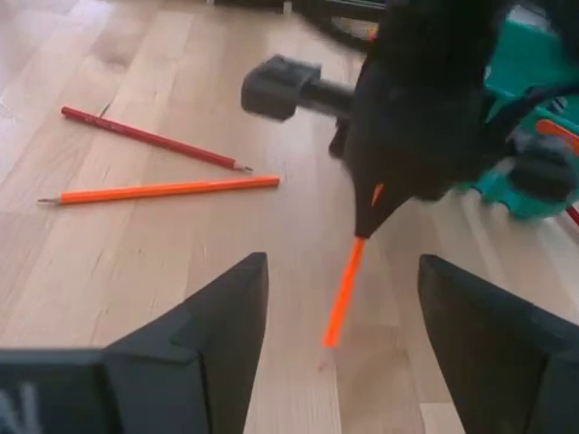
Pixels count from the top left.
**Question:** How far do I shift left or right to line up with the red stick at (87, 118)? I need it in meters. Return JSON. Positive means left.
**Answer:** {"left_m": 0.197}

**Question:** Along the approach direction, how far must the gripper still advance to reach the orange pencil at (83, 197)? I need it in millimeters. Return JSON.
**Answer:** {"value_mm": 172}

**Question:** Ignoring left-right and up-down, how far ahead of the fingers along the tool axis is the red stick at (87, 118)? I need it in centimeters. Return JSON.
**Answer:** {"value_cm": 24.9}

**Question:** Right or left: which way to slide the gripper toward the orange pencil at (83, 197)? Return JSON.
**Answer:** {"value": "left"}

